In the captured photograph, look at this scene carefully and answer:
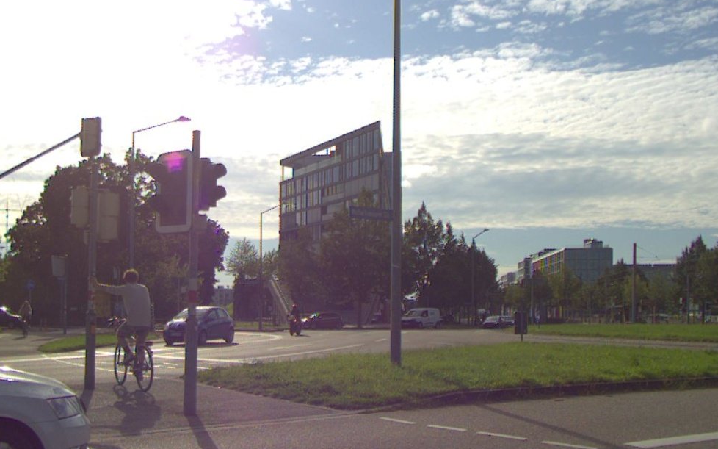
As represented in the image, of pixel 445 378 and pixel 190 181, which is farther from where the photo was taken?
pixel 445 378

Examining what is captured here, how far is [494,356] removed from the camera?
14340 mm

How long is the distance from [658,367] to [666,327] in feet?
63.6

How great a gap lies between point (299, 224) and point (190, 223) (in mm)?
57731

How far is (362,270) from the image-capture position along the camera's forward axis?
69.4 metres

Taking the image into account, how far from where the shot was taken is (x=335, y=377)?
11.5 meters

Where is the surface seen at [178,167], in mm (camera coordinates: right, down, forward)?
(-2231, -679, 8786)

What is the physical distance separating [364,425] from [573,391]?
483cm

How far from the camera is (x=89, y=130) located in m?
18.2

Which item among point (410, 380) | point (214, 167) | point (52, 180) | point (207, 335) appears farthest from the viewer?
point (52, 180)

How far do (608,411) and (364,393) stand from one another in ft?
10.1

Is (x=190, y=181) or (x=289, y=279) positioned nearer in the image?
(x=190, y=181)

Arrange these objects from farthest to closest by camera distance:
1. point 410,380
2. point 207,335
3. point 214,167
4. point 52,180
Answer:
point 52,180
point 207,335
point 410,380
point 214,167

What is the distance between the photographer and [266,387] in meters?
10.9

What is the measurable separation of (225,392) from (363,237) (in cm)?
6333

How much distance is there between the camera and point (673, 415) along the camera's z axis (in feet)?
31.2

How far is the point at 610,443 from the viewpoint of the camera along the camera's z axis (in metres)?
7.63

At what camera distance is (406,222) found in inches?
3121

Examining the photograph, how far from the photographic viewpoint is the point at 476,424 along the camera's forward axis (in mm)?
8386

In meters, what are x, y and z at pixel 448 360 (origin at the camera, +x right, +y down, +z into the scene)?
(1.63, 2.43, 13.73)

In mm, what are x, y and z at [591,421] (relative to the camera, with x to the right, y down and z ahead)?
(2693, 2243, 8930)

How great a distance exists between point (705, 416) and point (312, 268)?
55.7 m

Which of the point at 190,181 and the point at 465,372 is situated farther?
the point at 465,372
